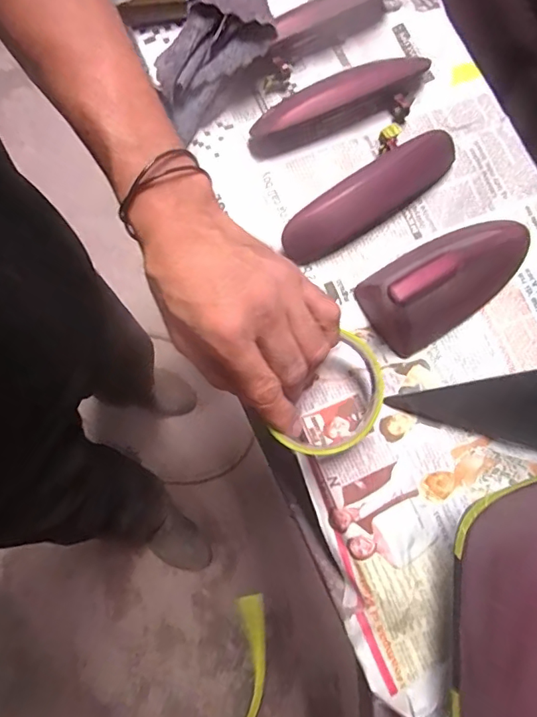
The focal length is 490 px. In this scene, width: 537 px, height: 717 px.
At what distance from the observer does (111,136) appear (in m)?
0.290

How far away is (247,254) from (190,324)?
55 mm

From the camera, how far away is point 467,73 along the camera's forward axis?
0.426 meters

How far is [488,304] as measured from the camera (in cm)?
38.4

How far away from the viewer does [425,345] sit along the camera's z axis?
37.4cm

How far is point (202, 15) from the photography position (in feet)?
1.241

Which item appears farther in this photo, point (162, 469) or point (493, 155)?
point (162, 469)

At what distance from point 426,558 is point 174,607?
1.000 m

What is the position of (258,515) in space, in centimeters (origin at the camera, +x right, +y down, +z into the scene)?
(-2.5, 38.5, 121.3)

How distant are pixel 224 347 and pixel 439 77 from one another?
0.326m

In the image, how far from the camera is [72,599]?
46.86 inches

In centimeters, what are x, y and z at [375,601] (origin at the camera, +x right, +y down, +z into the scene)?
(7.2, 16.4, 33.7)

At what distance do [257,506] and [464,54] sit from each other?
102.4 cm

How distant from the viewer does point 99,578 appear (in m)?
1.211

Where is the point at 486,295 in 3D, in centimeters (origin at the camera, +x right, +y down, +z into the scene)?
(16.1, -4.7, 36.7)

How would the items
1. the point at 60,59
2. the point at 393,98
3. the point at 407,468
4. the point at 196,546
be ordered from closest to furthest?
the point at 60,59 → the point at 407,468 → the point at 393,98 → the point at 196,546

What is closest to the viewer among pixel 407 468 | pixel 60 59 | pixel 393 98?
pixel 60 59

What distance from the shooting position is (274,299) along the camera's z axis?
290mm

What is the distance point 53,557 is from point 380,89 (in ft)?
4.115

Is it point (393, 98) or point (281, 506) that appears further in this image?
point (281, 506)

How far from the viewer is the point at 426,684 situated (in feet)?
1.062

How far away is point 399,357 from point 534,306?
11.3 centimetres
